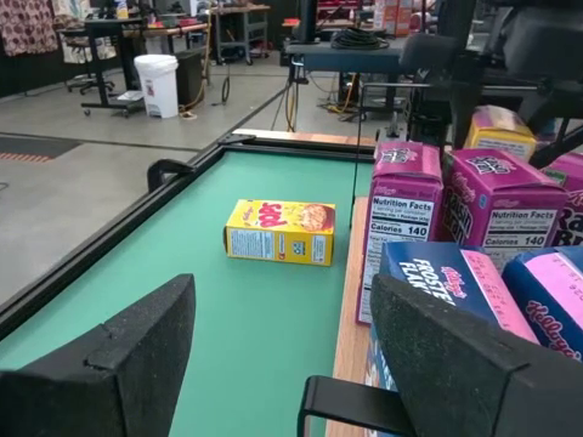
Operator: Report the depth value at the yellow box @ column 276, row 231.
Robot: 431 millimetres
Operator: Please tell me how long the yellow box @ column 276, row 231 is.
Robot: 119 millimetres
